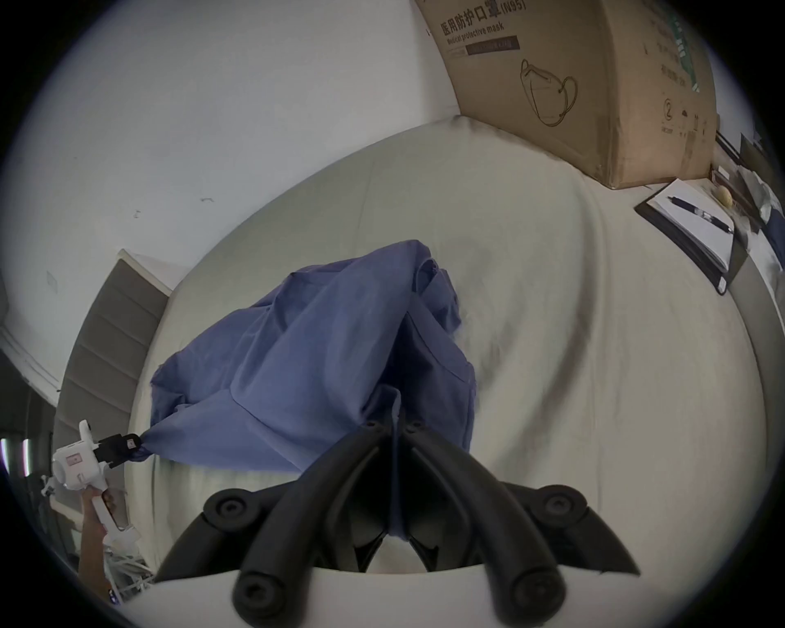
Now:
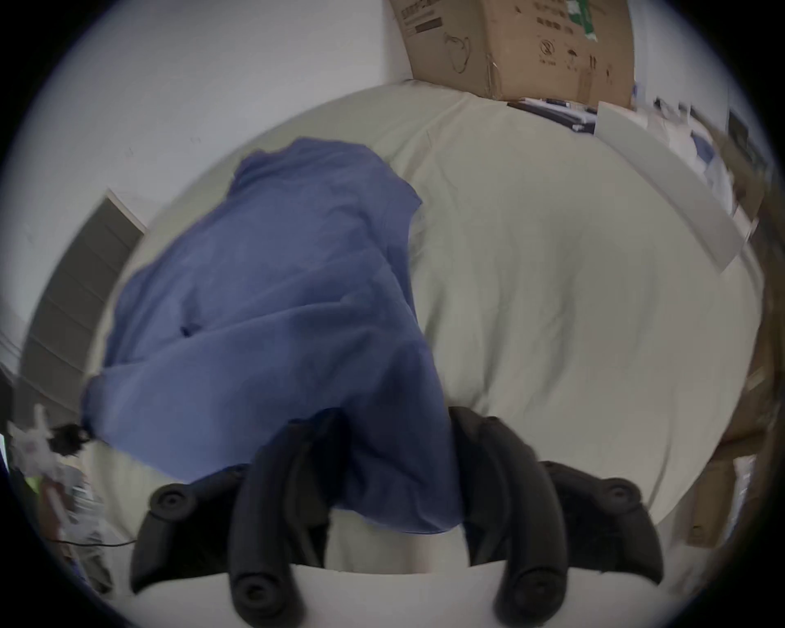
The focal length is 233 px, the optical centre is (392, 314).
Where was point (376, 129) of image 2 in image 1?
[480, 301]
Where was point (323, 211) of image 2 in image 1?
hidden
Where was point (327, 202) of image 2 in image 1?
hidden
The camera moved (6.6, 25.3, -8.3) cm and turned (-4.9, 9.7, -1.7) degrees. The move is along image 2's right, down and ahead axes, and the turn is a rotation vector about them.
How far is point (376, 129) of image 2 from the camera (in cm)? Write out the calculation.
In image 1: (480, 301)
Lens distortion: too large to triangulate
Depth: about 27.8 cm
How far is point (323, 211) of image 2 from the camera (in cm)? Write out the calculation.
In image 1: hidden, so can't triangulate
Depth: about 25.0 cm
